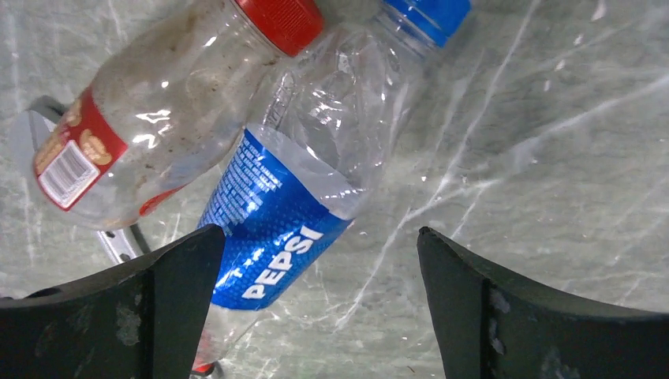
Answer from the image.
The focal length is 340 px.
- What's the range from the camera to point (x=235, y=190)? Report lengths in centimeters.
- Maybe 15.3 cm.
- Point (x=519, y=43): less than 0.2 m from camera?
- yes
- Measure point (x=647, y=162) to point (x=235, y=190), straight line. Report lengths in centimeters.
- About 18.7 cm.
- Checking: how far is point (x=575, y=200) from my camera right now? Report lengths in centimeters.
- Roughly 16.8 cm.
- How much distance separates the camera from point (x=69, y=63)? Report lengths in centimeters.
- Approximately 17.9 cm.
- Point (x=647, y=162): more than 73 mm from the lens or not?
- yes
